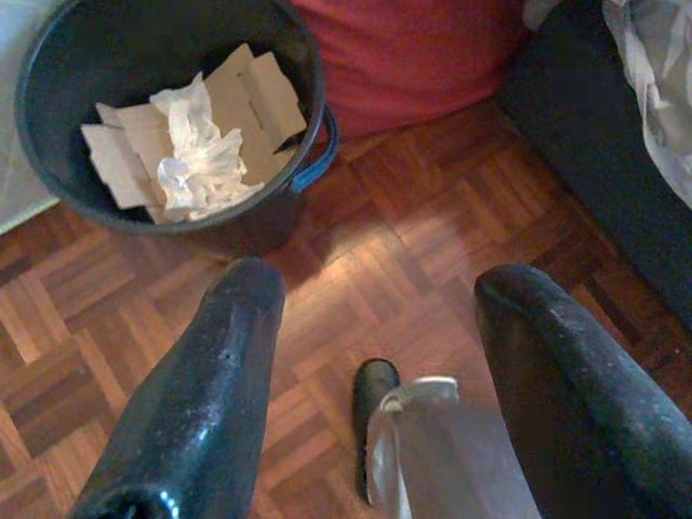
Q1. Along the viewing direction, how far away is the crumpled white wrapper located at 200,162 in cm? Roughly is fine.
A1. 54

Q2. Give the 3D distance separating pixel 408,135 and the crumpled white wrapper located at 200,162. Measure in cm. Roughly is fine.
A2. 34

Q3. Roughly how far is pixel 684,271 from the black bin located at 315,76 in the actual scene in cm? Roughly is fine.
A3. 56

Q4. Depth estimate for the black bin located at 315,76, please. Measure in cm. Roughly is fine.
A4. 46

